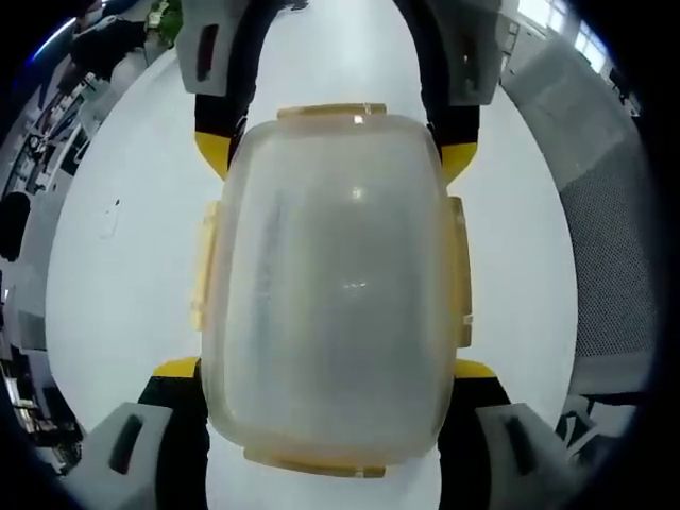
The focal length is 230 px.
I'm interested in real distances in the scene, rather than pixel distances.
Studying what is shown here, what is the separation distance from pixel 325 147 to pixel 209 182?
142 millimetres

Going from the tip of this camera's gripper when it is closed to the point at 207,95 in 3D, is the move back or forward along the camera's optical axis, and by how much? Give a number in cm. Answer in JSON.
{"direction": "back", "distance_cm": 5.3}

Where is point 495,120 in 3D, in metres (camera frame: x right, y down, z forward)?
(0.194, -0.165, 0.181)

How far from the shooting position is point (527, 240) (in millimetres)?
146

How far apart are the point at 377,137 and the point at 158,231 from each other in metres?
0.229

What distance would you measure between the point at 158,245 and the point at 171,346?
0.103 metres

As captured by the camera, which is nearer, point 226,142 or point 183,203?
point 226,142

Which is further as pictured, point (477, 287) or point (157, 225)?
point (157, 225)

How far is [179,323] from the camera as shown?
0.159 metres

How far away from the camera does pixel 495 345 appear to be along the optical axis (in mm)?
130

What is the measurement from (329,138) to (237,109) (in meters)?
0.054

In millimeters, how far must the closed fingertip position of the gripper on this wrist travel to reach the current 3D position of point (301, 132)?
126

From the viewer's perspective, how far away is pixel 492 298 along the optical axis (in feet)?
0.458

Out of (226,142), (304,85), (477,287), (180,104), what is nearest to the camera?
(226,142)

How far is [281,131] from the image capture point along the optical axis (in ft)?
0.385

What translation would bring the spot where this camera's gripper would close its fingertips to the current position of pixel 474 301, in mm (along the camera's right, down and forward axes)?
(105, -18, 17)

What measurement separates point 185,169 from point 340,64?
24.4cm

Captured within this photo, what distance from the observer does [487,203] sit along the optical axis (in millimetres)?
158

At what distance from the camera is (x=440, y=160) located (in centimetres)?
10.1

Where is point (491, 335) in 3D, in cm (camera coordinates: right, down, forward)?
(11.9, 5.9, 13.3)

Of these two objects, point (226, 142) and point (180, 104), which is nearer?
point (226, 142)

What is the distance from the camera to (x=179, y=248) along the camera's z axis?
0.580ft

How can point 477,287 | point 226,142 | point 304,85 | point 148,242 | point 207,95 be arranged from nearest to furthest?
1. point 207,95
2. point 226,142
3. point 477,287
4. point 148,242
5. point 304,85

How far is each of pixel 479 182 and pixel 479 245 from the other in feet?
0.204

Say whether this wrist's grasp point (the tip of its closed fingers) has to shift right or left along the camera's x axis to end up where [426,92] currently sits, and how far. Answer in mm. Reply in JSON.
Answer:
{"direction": "right", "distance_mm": 46}

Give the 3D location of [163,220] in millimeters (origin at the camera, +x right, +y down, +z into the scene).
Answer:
(-186, -40, 188)

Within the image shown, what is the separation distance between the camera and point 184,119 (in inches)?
9.17
